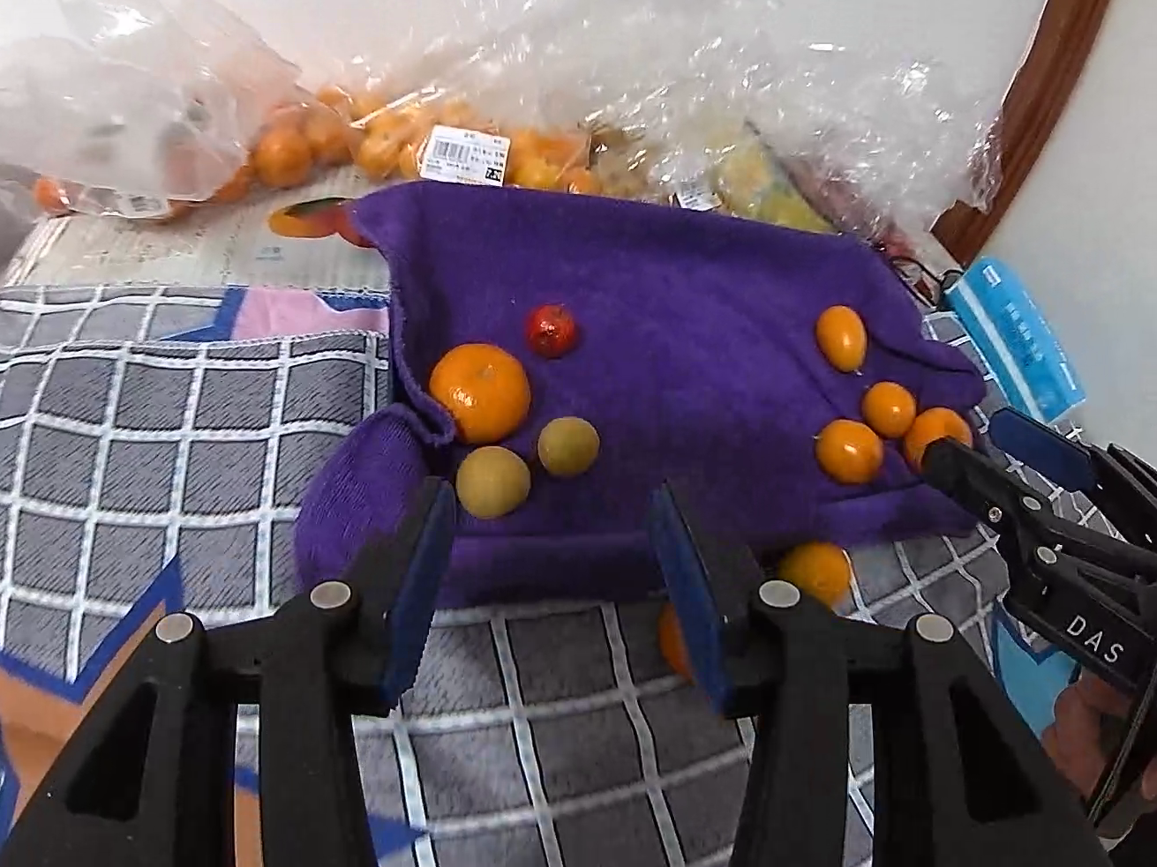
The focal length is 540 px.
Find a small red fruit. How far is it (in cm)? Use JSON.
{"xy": [552, 330], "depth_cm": 25.3}
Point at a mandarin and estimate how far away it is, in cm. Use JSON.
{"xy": [480, 392], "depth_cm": 20.6}
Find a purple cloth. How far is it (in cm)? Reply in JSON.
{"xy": [652, 306], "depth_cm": 30.5}
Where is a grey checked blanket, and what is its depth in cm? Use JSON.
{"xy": [123, 447], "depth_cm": 17.6}
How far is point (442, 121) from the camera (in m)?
0.331
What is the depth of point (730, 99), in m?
0.350
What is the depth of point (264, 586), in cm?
15.5
